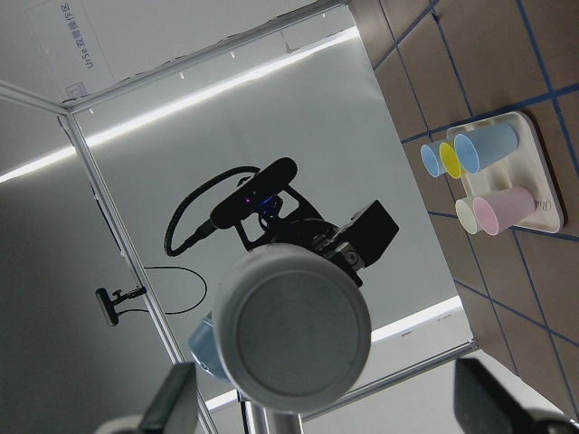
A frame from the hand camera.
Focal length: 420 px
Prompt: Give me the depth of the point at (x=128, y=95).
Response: The point at (x=128, y=95) sits about 1.36 m away.

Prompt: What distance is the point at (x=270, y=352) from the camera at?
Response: That's 0.18 m.

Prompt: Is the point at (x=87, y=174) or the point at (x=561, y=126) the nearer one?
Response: That would be the point at (x=561, y=126).

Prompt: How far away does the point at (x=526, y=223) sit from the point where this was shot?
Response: It's 0.81 m away.

